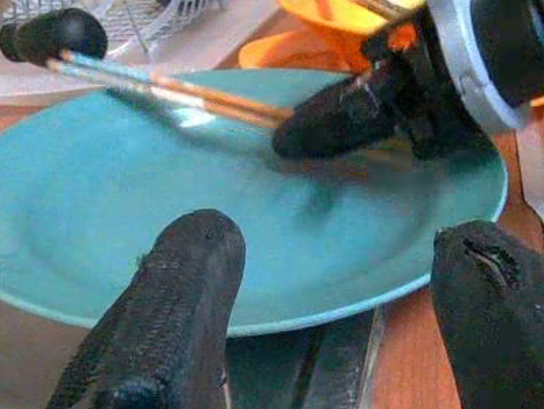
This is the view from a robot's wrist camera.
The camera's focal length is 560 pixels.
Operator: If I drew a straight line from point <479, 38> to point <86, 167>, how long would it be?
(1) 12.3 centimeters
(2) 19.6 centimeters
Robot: (2) 19.6 centimeters
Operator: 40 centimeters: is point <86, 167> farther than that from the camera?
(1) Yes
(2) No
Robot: (2) No
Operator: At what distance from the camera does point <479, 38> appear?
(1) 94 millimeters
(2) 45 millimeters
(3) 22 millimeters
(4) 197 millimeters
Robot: (4) 197 millimeters
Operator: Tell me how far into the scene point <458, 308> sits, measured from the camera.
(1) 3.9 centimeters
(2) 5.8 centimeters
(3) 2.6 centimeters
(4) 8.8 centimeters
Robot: (4) 8.8 centimeters
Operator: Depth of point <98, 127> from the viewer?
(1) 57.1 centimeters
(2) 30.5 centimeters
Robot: (2) 30.5 centimeters
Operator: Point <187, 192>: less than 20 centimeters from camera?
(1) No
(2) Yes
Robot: (1) No
